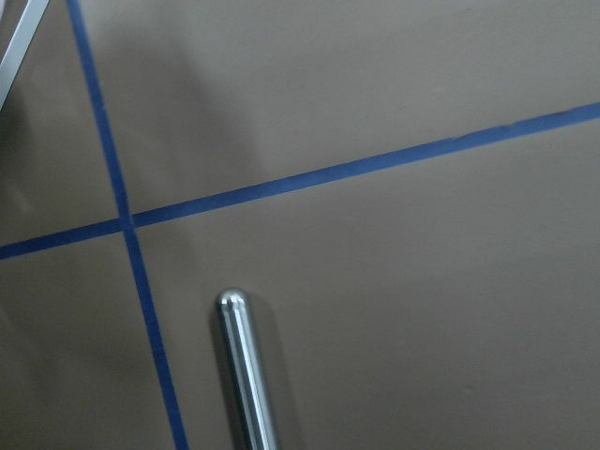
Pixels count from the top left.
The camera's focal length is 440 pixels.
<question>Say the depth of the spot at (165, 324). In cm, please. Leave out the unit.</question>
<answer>31.0</answer>
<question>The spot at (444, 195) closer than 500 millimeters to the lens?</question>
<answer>yes</answer>
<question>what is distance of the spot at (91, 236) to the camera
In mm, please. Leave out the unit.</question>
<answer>315</answer>
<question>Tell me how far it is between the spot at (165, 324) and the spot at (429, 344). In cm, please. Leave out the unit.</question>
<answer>18.3</answer>
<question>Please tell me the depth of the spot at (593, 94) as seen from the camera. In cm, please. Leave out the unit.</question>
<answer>26.8</answer>
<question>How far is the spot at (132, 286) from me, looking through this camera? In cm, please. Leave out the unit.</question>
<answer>31.2</answer>
